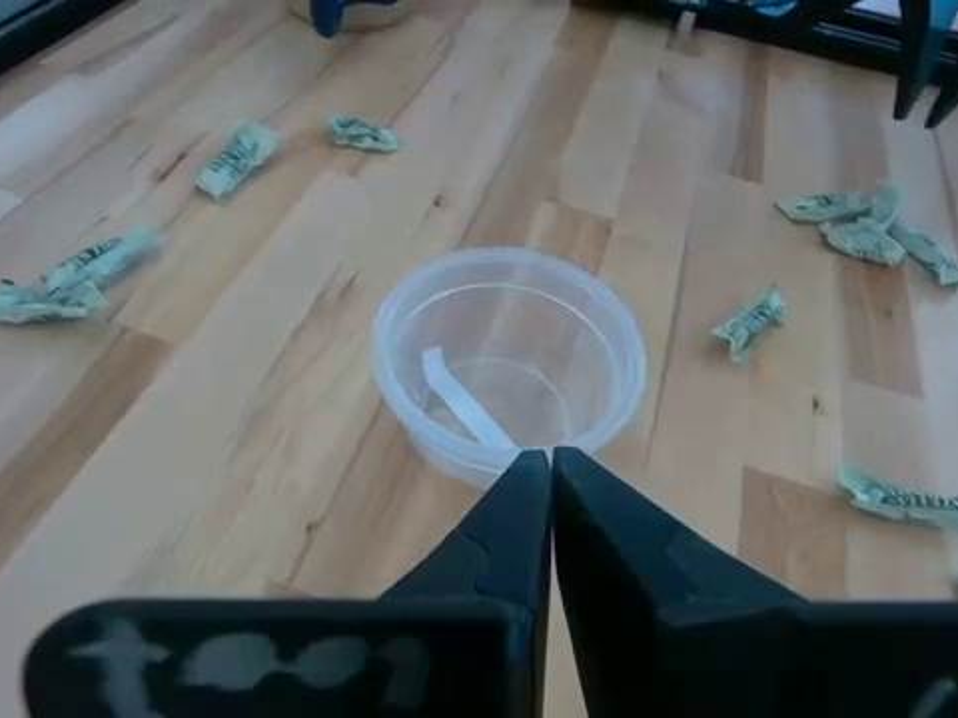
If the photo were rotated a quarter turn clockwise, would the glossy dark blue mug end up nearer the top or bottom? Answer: top
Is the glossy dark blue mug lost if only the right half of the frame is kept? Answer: yes
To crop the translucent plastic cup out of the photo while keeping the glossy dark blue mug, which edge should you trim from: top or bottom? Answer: bottom
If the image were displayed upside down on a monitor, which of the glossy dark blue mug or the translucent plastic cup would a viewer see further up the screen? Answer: the translucent plastic cup
